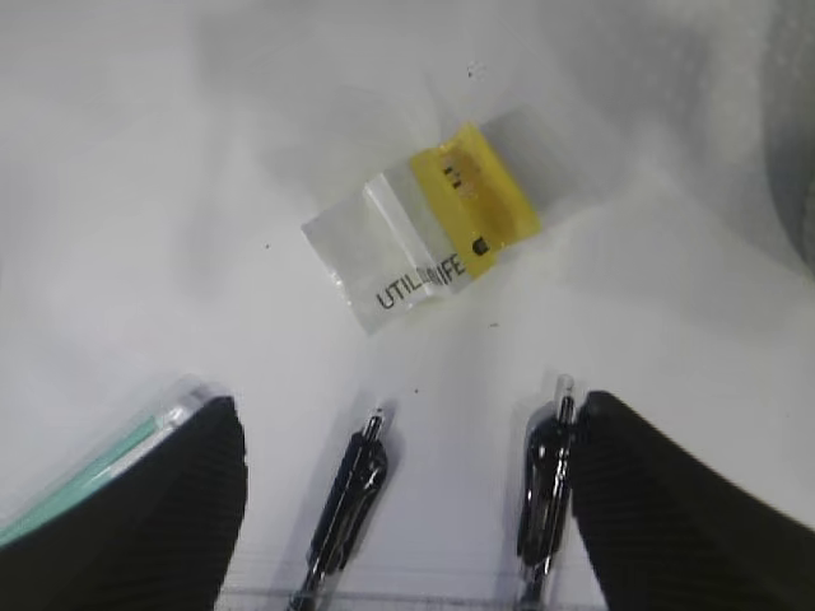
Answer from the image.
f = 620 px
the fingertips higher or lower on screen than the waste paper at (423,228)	lower
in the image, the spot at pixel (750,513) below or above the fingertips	below
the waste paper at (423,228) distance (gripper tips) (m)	0.07
